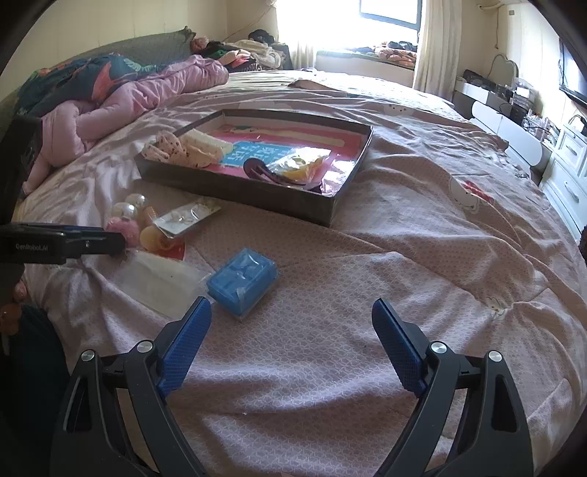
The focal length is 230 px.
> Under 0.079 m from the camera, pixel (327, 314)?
no
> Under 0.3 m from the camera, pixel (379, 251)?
yes
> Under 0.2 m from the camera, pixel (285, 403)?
yes
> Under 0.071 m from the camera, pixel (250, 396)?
no
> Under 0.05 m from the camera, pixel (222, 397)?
no
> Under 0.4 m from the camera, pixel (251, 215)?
yes
